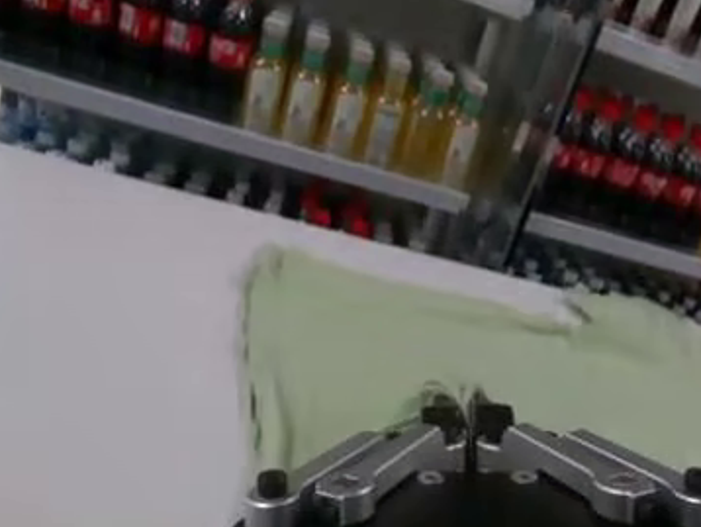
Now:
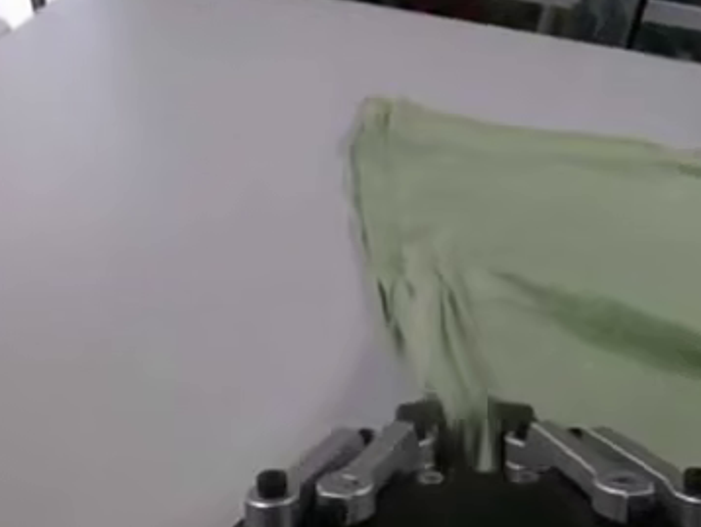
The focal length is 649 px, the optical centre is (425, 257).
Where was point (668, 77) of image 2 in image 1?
[556, 306]
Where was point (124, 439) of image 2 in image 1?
out of view
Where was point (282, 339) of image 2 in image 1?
out of view
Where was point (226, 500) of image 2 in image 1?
out of view
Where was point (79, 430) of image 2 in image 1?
out of view
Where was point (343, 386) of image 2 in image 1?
out of view
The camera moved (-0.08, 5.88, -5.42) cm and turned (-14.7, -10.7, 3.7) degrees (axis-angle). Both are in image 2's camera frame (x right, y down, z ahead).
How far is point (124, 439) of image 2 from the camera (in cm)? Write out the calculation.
Match in image 1: out of view, so can't triangulate
Depth by eye ≈ 24.9 cm
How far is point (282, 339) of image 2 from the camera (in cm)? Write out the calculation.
Match in image 1: out of view, so can't triangulate
Depth by eye ≈ 30.4 cm
